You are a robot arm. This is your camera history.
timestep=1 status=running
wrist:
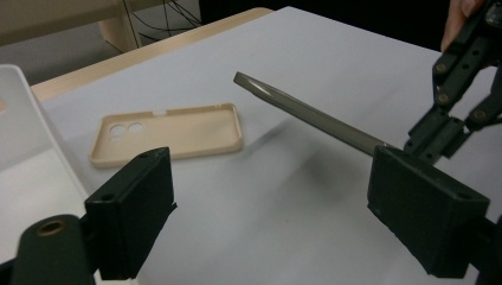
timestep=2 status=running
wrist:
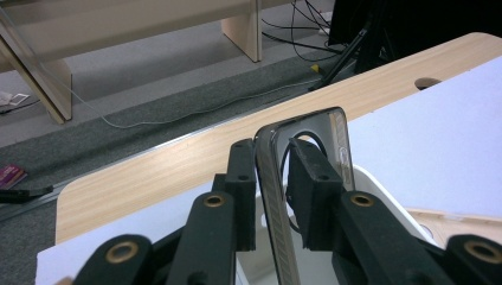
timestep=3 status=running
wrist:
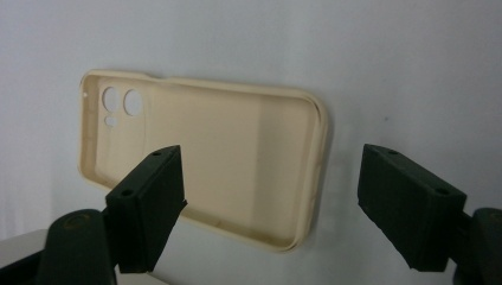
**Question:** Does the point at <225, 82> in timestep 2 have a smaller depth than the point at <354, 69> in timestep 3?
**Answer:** no

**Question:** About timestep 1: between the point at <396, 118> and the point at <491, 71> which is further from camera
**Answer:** the point at <491, 71>

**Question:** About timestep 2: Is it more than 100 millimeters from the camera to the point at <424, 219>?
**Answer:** yes

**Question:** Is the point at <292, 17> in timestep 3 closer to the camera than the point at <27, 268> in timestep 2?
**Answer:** yes

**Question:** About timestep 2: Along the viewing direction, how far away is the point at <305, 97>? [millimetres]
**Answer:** about 414 millimeters

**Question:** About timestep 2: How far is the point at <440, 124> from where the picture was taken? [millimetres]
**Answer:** about 326 millimeters

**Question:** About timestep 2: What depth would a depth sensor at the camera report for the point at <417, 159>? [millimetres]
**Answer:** about 288 millimeters

